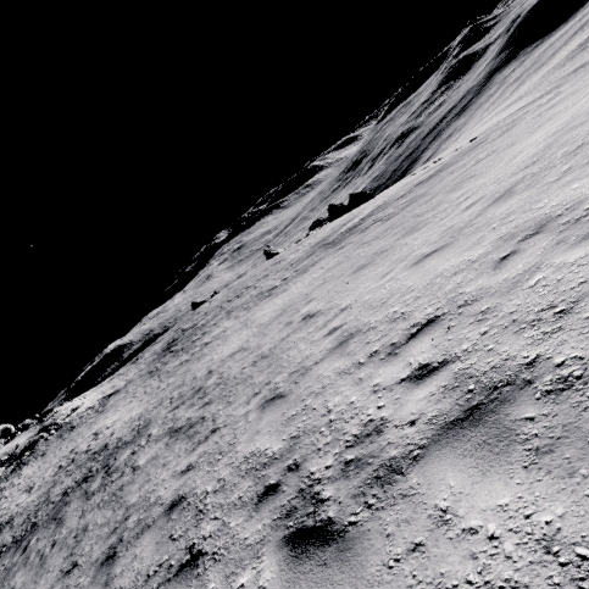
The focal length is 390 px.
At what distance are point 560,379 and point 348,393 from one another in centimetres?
287

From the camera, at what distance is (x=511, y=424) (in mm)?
2579

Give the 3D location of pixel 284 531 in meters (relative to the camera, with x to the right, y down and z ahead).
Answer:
(-0.09, 2.30, 3.74)

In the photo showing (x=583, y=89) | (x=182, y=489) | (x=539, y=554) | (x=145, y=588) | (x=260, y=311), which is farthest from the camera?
(x=260, y=311)

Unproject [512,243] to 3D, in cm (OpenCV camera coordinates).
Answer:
(291, -67, 517)

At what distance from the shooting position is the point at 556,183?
229 inches

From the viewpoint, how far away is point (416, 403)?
373 centimetres

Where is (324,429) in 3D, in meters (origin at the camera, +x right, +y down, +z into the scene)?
(0.38, 1.67, 4.75)

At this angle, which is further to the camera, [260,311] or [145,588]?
[260,311]

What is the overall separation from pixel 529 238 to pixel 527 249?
0.30 m

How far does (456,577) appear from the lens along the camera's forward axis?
204 cm

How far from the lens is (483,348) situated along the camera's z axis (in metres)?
3.62

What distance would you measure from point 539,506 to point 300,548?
2.10 m

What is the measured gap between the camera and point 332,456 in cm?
414

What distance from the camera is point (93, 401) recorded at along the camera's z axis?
47.3 meters

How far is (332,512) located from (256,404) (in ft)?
15.6

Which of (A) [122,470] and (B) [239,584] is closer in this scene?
(B) [239,584]

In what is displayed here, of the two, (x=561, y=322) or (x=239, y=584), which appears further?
(x=239, y=584)

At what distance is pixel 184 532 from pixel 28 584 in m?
8.11

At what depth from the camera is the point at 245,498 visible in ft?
16.1

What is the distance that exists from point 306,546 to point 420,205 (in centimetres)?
1294

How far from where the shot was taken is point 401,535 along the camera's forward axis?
2.56m

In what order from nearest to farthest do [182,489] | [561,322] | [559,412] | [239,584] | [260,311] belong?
[559,412] → [561,322] → [239,584] → [182,489] → [260,311]
